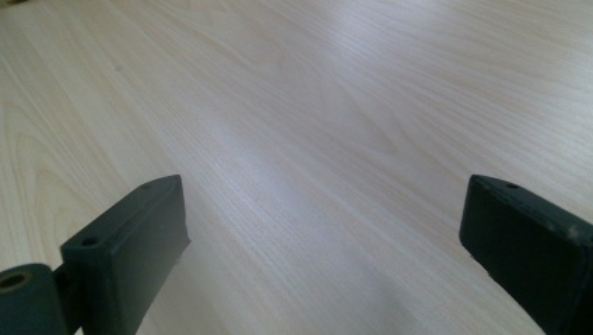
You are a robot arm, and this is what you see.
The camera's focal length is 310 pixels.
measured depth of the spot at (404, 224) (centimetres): 16
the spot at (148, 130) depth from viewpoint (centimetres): 20
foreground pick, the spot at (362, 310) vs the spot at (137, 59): spot at (362, 310)
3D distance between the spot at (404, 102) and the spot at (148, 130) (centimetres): 17
